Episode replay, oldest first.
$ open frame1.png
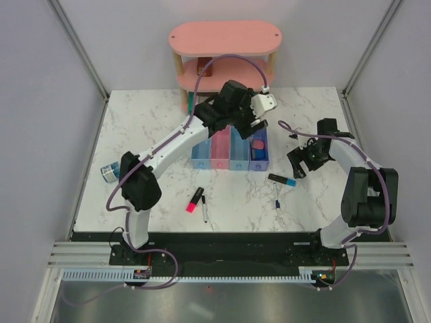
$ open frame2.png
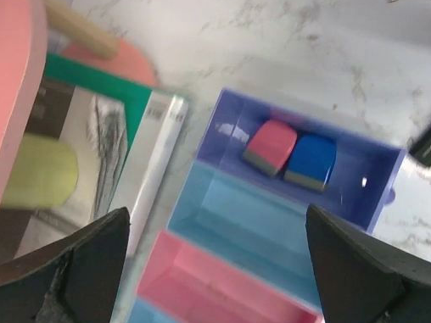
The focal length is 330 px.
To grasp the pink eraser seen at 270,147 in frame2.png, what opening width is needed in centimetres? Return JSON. {"value_cm": 4.2}
